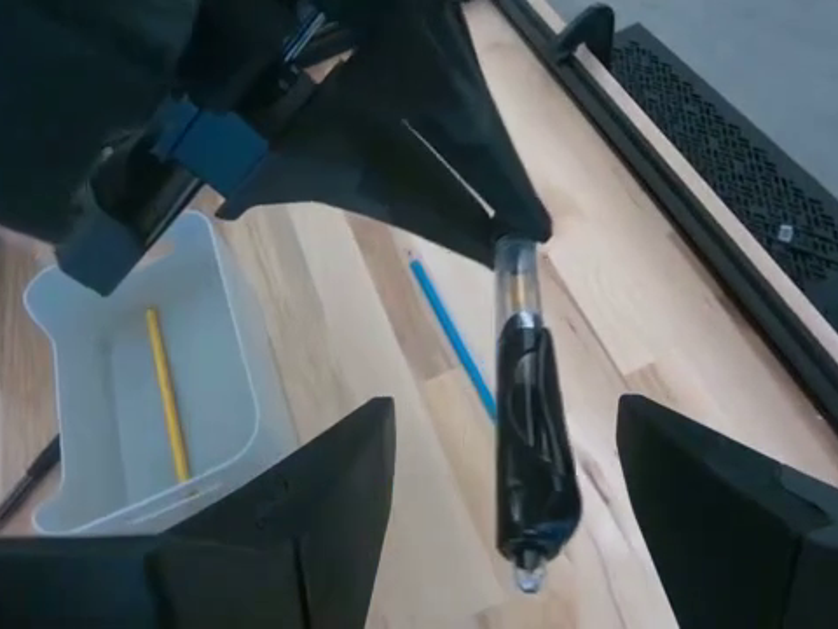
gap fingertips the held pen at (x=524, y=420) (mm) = 4
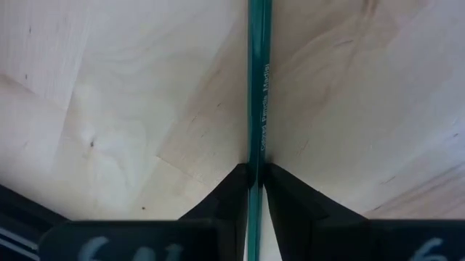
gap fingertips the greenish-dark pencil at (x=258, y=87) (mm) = 46
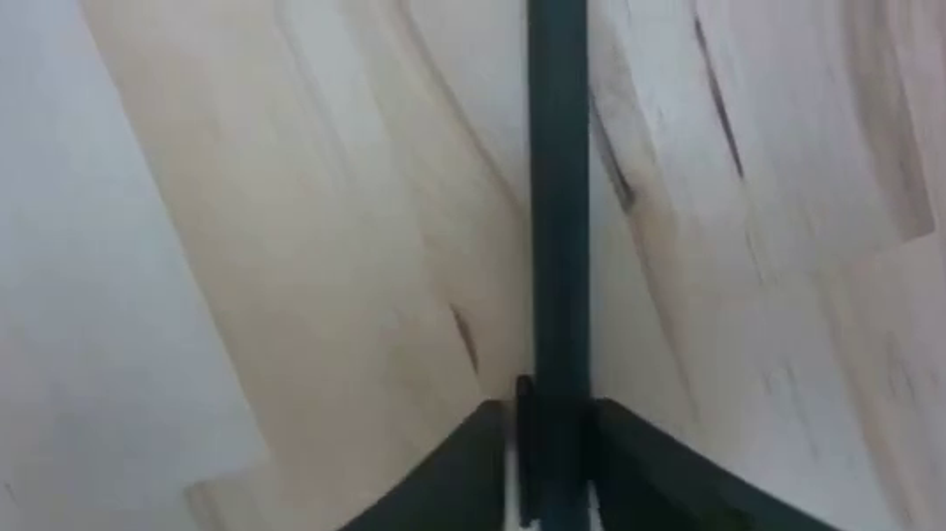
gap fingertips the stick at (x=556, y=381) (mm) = 20
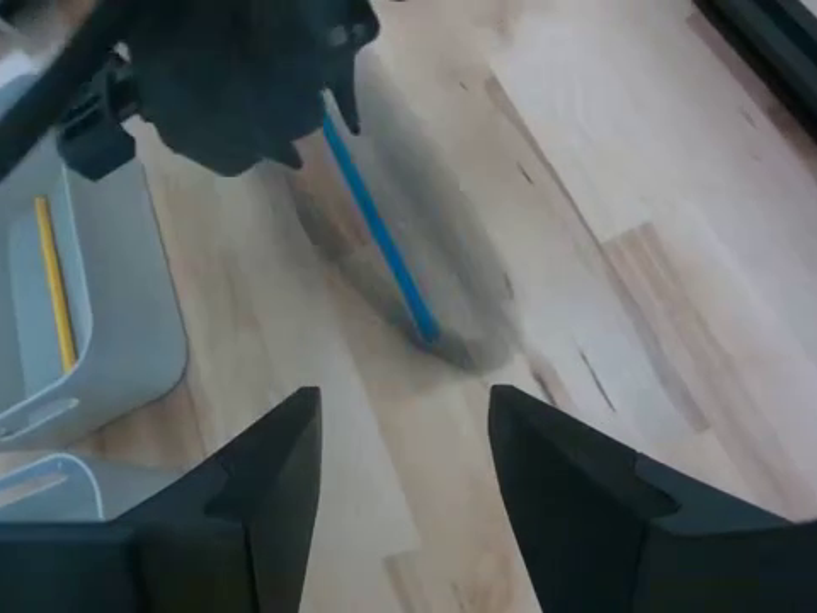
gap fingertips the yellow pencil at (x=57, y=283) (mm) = 331
